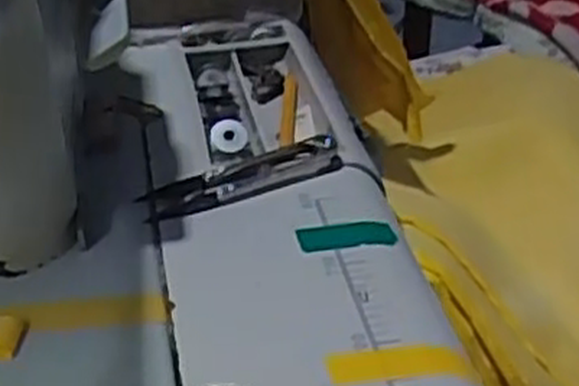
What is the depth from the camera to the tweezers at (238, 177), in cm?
47.4
